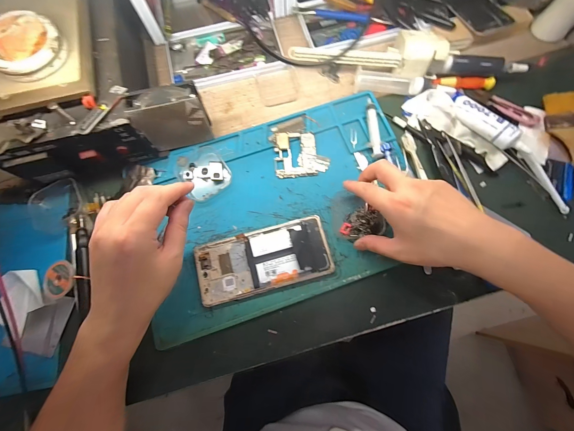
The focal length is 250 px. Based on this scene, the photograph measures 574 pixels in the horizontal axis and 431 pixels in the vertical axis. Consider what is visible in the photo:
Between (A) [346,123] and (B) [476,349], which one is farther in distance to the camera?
(B) [476,349]

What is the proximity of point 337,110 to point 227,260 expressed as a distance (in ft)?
0.867

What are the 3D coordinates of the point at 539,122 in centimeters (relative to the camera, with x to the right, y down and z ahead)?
(35.5, -13.1, 35.8)

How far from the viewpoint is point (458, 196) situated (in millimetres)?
254

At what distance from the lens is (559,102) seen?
0.358 metres

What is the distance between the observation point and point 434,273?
0.312 metres

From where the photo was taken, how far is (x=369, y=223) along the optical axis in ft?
1.026

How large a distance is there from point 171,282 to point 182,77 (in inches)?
12.85

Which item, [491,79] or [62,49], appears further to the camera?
[491,79]

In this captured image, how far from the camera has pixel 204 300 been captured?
0.997 feet

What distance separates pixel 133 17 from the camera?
1.224 ft

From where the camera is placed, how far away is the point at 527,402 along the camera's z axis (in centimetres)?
88.3

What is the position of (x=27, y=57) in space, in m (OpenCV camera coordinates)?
(-0.265, -0.161, 0.260)

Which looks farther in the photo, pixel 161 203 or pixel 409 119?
pixel 409 119

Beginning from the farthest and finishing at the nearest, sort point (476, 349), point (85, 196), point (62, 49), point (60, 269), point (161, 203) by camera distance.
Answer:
point (476, 349) → point (85, 196) → point (60, 269) → point (62, 49) → point (161, 203)

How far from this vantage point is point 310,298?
0.310 meters

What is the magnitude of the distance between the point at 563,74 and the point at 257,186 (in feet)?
1.646

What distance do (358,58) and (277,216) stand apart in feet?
0.869

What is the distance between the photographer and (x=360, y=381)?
55.8 cm

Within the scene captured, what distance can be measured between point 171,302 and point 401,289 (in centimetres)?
28.3

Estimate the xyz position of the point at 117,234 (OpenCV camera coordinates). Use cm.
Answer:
(-13.5, 1.5, 20.2)

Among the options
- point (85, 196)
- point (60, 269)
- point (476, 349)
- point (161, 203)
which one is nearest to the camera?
point (161, 203)

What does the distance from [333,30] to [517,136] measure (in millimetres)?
315
